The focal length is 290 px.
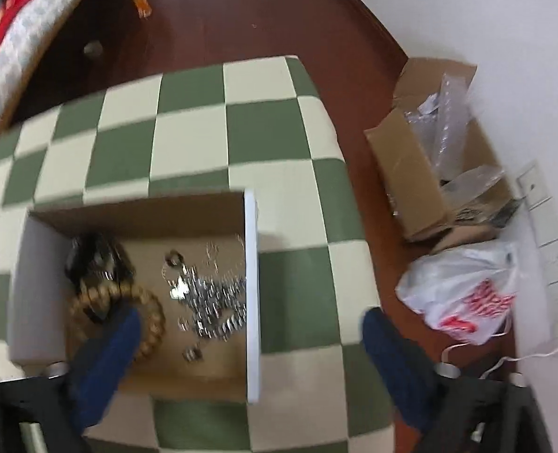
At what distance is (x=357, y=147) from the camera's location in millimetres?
815

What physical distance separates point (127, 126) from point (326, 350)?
0.296 metres

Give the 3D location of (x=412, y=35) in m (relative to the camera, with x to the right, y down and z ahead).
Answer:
(0.500, -0.681, 0.795)

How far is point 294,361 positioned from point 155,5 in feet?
5.746

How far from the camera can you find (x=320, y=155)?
264 mm

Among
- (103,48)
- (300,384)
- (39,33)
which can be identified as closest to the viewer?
(300,384)

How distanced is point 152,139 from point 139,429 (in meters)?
0.275

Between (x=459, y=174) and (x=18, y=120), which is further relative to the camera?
(x=18, y=120)

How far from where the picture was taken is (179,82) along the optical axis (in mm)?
296

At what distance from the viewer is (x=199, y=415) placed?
18.4 cm

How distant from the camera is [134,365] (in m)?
0.193

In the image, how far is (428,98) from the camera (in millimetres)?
639

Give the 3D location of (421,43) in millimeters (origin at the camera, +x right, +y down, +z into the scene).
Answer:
(510, -626, 765)

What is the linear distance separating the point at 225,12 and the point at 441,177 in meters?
1.176

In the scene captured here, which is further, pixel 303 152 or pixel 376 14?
pixel 376 14

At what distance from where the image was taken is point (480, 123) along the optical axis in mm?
609

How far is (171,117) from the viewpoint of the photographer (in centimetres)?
27.7

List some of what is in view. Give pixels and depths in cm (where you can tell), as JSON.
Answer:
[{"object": "brown carton", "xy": [417, 173], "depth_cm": 58.4}, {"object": "wooden bead bracelet", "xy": [154, 323]}, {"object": "white shopping bag", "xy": [463, 290], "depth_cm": 51.4}, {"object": "table", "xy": [182, 136], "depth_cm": 26.8}]
